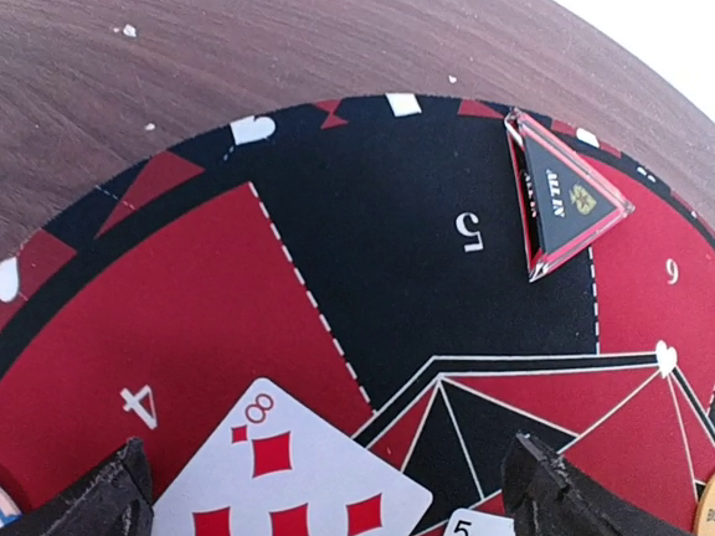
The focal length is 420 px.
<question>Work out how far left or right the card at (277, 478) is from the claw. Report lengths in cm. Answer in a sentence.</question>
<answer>Measured sideways from the fingers, the position of the card at (277, 478) is 1.4 centimeters to the left.</answer>
